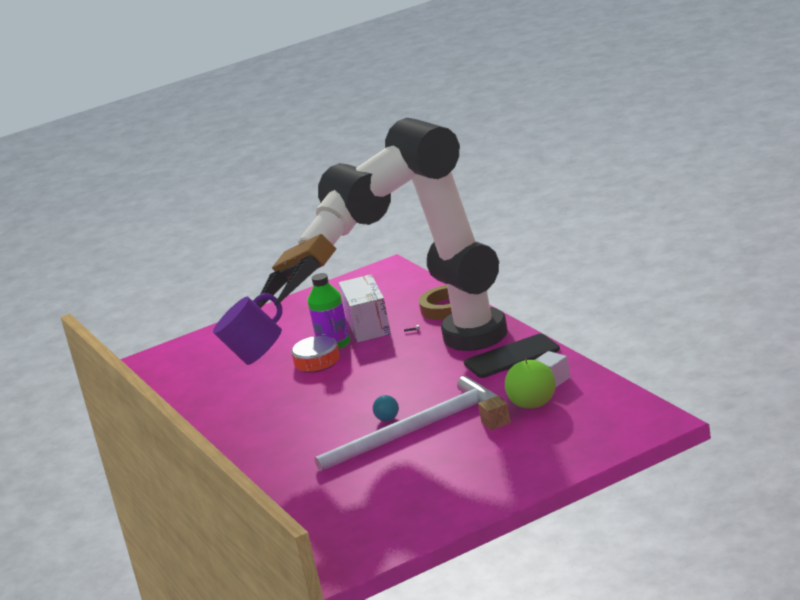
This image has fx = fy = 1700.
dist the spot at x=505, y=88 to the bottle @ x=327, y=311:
3.54m.
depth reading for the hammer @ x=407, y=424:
2.78m.
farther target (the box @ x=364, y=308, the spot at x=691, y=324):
The spot at x=691, y=324.
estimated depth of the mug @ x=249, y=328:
2.75m.
